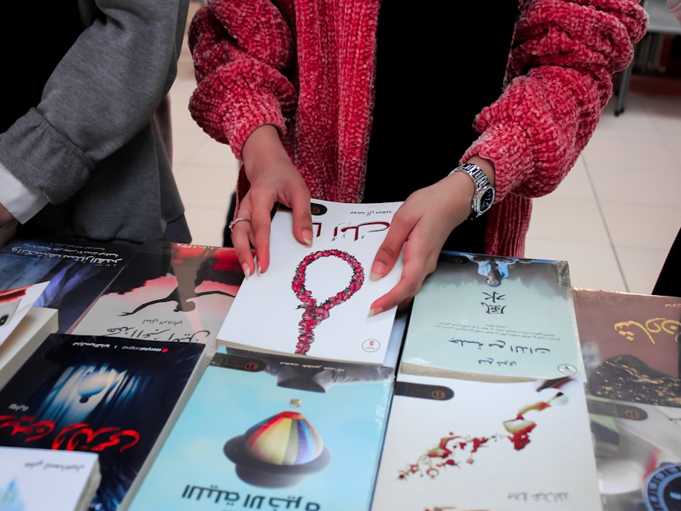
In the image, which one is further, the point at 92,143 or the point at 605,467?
the point at 92,143

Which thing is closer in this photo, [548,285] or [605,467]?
[605,467]

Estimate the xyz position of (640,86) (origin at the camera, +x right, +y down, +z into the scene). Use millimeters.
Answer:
(1908, -1078, 4047)

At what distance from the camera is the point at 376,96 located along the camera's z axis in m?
0.96

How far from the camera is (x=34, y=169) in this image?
817 mm

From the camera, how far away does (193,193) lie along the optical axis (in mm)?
2764

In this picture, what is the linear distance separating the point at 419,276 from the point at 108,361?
0.36m

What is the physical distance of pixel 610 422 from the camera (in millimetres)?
607

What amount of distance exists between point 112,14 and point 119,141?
0.16 metres

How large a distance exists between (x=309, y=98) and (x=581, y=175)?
7.79 feet

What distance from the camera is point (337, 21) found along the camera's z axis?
0.89 metres

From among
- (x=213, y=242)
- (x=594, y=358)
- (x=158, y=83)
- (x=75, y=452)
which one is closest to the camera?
(x=75, y=452)

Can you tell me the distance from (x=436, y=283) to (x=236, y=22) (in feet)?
1.59

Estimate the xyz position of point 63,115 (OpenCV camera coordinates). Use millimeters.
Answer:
(-352, -178, 810)

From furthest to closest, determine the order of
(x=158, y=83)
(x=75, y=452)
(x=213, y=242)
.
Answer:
(x=213, y=242) → (x=158, y=83) → (x=75, y=452)

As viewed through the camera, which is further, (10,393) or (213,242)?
(213,242)

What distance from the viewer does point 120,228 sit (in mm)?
977

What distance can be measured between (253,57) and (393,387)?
1.82 ft

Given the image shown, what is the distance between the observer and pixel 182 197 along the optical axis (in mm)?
2706

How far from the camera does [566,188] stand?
292 centimetres

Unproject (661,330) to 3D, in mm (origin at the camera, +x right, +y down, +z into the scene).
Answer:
(374, 88, 741)

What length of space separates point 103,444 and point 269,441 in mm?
147

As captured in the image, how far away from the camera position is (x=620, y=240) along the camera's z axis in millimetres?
2501
